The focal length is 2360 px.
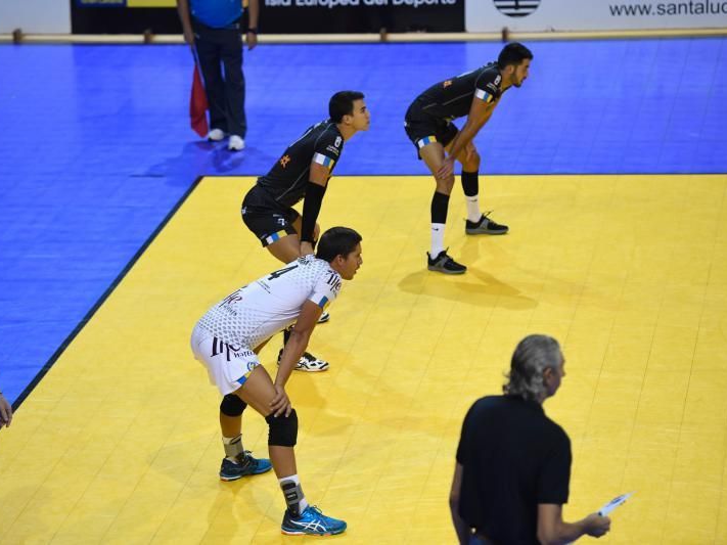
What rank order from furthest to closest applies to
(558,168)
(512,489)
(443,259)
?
(558,168)
(443,259)
(512,489)

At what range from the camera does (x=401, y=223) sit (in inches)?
818

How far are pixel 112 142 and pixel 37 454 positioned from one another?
38.1 ft

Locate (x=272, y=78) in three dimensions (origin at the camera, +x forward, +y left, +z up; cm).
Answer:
(2966, 114, 244)

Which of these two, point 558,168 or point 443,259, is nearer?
point 443,259

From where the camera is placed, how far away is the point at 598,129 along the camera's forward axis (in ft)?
82.2

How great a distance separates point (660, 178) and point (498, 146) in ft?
8.79

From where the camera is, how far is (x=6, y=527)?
42.9 ft

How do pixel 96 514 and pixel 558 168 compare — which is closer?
pixel 96 514

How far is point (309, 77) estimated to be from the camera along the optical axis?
1159 inches

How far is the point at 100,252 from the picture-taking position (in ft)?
66.8

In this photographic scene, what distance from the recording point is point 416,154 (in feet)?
80.3

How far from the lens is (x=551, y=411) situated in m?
14.8

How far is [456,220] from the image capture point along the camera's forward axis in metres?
20.9

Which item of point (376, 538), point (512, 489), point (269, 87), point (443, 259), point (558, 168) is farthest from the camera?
point (269, 87)

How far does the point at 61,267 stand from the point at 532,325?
4710mm

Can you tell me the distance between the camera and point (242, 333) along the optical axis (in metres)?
12.6

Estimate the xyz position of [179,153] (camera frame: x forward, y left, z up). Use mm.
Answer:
(25083, 1957, 1261)

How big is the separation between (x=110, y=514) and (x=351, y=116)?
154 inches

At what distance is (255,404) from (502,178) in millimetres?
10436

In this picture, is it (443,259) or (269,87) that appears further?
(269,87)

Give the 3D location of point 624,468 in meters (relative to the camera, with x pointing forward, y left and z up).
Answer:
(13.63, -1.50, -1.13)

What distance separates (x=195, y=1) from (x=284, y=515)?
1299 cm
